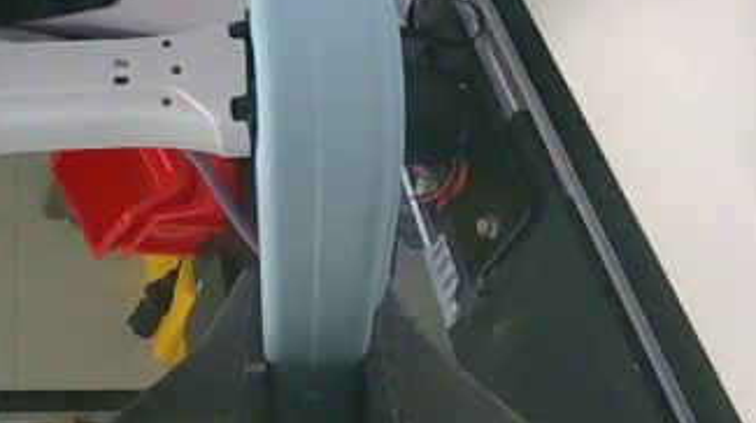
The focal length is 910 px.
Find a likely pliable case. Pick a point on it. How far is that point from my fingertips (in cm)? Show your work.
Where the fingertips would meet: pixel (320, 287), depth ≈ 14.9 cm
Likely pliable case: pixel (322, 75), depth ≈ 7.8 cm
Forward = object depth - fingertip depth = 7.8 - 14.9 = -7.1 cm
Right of the fingertips ≈ 0.1 cm
Down from the fingertips ≈ -2.7 cm
Distance = sqrt(forward^2 + right^2 + down^2) = sqrt((-7.1)^2 + 0.1^2 + (-2.7)^2) = 7.6 cm
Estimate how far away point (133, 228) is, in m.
0.877
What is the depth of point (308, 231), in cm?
8.6
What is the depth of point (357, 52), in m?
0.079
